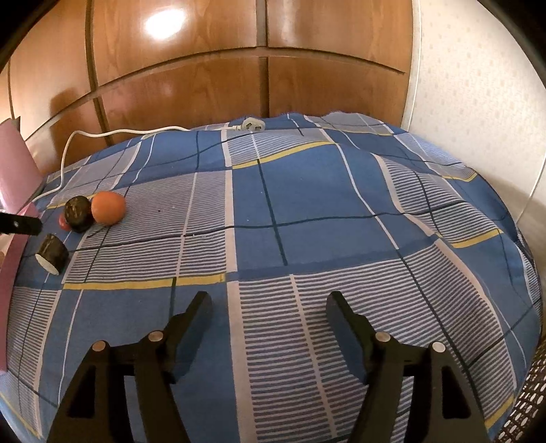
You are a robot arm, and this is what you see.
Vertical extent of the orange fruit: 3.2 cm
